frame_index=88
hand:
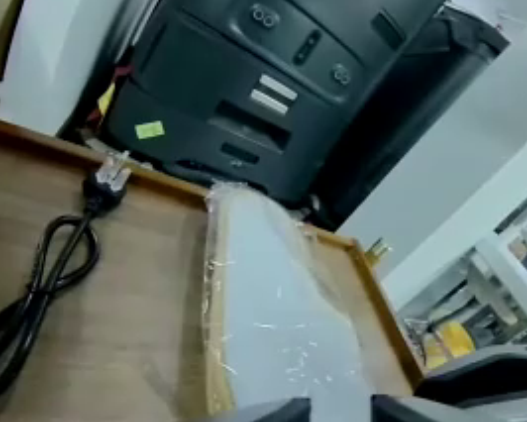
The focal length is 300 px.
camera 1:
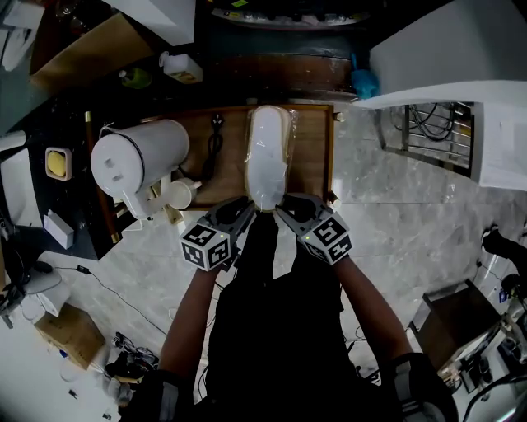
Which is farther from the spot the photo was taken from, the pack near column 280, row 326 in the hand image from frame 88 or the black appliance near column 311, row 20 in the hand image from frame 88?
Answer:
The black appliance.
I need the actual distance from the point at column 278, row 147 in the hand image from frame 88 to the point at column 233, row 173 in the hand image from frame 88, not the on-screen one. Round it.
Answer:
13 cm.
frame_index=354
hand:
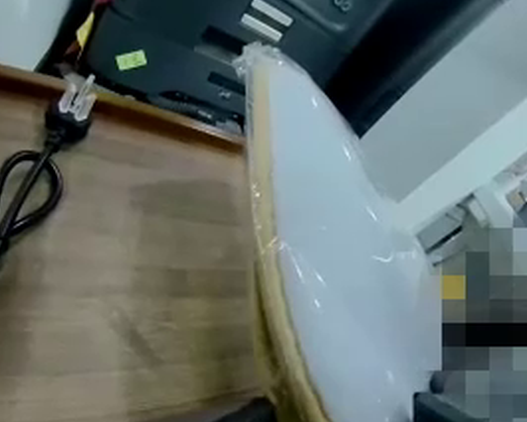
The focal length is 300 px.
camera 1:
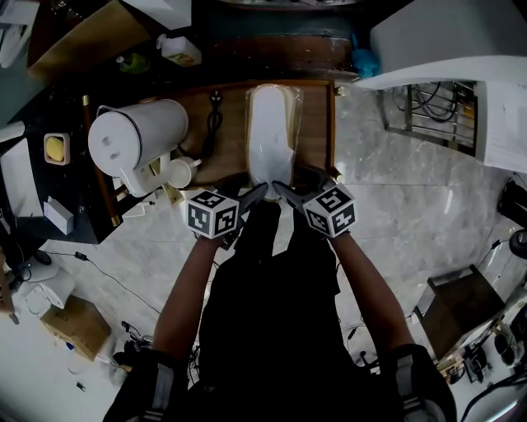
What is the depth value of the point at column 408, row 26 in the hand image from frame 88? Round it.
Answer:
64 cm.
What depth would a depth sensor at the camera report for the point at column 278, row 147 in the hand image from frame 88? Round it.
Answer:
78 cm.
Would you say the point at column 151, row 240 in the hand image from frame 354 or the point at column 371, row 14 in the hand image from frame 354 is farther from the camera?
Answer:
The point at column 371, row 14 in the hand image from frame 354.
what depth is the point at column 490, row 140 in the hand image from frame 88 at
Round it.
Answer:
54 cm.
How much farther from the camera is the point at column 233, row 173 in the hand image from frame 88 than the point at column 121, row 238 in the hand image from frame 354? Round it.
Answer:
60 cm.
